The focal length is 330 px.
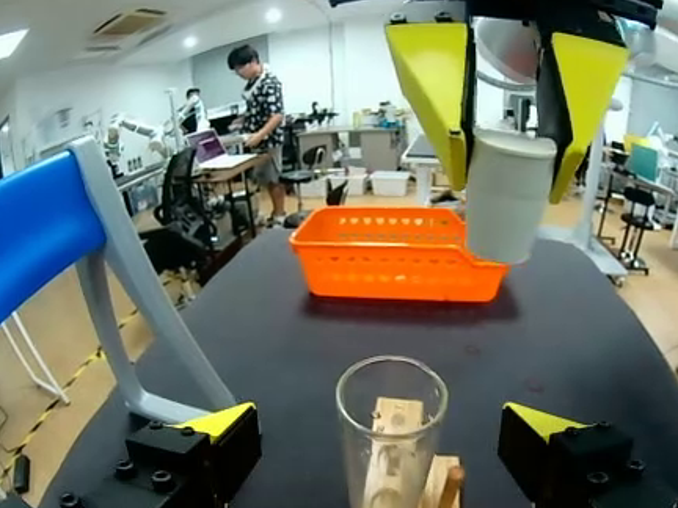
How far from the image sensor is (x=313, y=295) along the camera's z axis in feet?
1.57

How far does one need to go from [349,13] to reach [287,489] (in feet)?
17.07

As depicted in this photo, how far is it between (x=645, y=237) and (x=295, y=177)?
349.2 cm

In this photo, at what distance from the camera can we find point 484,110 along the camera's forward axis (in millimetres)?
4450

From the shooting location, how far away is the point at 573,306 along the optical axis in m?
0.39

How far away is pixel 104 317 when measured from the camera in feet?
0.75

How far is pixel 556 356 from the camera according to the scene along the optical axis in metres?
0.31

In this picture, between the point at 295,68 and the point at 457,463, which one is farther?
the point at 295,68

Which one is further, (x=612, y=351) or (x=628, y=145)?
(x=628, y=145)

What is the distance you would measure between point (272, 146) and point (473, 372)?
100.73 inches

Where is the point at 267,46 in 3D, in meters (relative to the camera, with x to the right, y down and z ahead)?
(-1.283, -3.512, 4.742)

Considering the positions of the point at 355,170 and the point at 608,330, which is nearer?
the point at 608,330

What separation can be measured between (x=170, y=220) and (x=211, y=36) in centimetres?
441.5

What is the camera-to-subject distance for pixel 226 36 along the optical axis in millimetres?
4313

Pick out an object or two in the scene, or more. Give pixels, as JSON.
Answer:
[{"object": "clear test tube", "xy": [388, 469]}, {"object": "stopper", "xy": [507, 195]}]

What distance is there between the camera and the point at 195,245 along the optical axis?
143.9cm

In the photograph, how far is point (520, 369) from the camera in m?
0.30

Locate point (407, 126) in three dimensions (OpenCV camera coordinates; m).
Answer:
(0.911, -1.811, 4.368)
